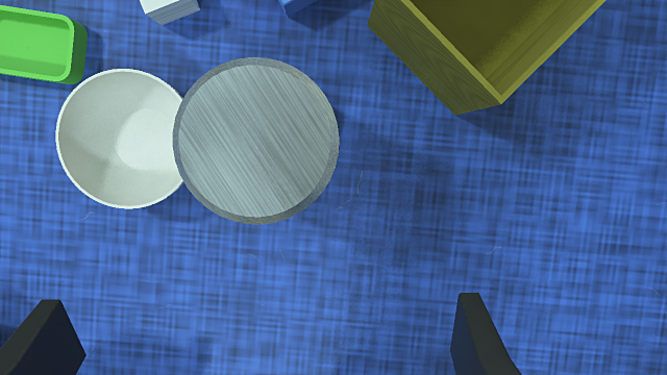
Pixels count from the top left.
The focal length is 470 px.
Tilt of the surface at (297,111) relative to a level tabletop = 0°
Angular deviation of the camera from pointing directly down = 5°
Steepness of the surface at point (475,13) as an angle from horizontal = 0°
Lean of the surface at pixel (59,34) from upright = 90°
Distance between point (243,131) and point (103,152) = 151 mm
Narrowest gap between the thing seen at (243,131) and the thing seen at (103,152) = 10 mm
